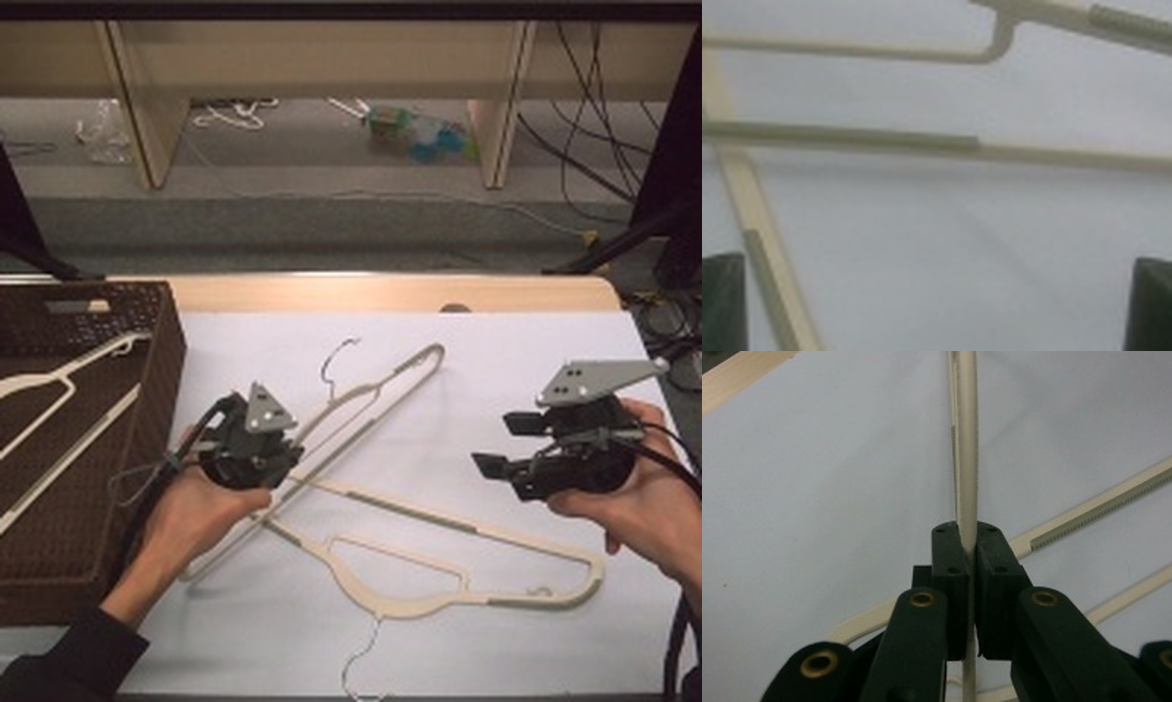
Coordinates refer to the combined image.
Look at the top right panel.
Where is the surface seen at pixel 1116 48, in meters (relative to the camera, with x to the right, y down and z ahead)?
(0.082, -0.058, 0.382)

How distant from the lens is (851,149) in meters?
0.334

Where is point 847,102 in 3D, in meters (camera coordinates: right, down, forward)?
(-0.041, -0.032, 0.350)

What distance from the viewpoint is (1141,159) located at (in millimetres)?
336

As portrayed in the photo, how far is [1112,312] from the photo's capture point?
0.961 feet

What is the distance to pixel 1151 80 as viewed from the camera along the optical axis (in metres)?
0.370

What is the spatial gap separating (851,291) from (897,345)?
28 mm

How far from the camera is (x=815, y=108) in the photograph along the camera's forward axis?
0.347m

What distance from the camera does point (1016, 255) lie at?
1.004 feet

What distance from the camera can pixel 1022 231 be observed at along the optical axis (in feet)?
1.028

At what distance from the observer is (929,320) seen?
0.285 metres

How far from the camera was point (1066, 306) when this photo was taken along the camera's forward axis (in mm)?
294

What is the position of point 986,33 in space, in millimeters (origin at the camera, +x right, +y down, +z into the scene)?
(23, -66, 383)
